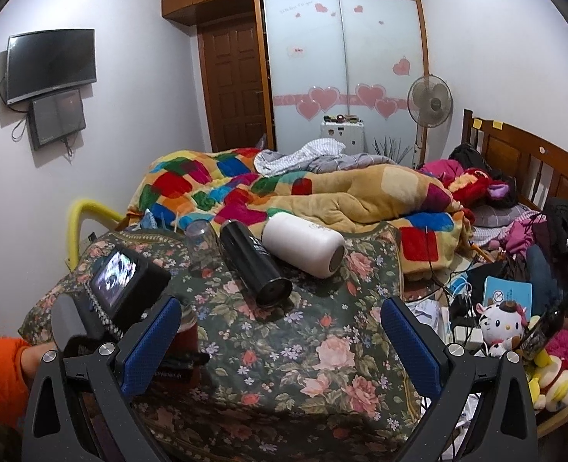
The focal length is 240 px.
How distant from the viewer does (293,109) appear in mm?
2026

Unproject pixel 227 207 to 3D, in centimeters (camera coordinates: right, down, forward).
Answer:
(-18.7, -7.8, 77.6)

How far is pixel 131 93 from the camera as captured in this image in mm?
1444

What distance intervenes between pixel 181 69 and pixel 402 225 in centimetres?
282.3

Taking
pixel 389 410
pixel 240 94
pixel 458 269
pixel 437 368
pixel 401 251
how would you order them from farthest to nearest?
1. pixel 240 94
2. pixel 458 269
3. pixel 401 251
4. pixel 389 410
5. pixel 437 368

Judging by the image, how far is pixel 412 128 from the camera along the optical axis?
1.890 meters

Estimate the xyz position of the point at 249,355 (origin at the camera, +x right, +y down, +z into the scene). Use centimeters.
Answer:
(-4.8, 17.5, 30.0)

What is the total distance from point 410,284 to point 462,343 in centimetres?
23.9

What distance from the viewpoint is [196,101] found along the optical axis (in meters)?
2.559

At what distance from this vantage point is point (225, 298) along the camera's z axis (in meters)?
0.389

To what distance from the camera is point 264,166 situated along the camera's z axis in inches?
44.91

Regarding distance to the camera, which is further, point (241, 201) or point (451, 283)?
point (241, 201)

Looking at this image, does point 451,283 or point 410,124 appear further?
point 410,124

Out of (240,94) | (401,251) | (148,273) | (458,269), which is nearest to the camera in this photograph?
(148,273)

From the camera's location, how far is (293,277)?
1.378 ft

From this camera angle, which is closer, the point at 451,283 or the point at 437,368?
the point at 437,368

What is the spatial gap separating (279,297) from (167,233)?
522mm

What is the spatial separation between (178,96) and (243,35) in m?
1.079

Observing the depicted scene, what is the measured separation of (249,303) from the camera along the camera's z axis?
377 mm

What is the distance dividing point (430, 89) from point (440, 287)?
153.1cm

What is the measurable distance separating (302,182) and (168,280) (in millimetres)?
764

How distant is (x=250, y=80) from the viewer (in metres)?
2.409

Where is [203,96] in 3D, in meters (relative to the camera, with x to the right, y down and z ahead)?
(-1.014, -1.712, 2.564)
